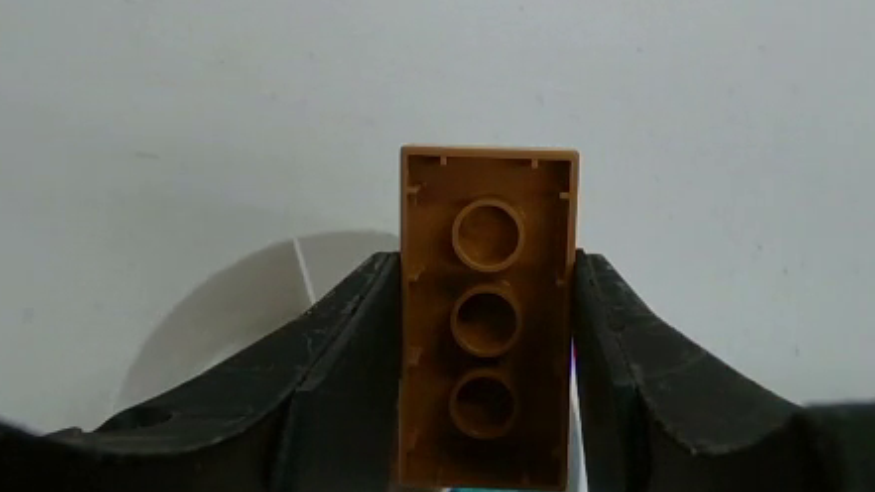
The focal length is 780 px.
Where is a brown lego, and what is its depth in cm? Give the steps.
Position in the image: (485, 213)
Edge pixels: (478, 487), (490, 150)
Size in pixels = √((490 - 478)² + (487 - 150)²) = 337 px
Physical size ≈ 6.1 cm
Depth = focal length × physical size / size in pixels = 780 × 6.1 / 337 = 14.1 cm
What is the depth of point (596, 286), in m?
0.12
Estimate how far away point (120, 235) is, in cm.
34.9
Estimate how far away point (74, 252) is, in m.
0.34
